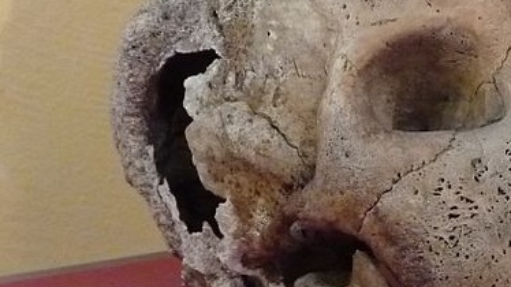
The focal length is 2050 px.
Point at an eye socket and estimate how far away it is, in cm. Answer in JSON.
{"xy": [432, 84], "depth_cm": 68.0}
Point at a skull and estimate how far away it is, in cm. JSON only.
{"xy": [409, 149], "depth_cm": 64.4}
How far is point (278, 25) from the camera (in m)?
0.683
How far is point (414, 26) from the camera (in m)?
0.666
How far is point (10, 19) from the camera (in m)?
0.876
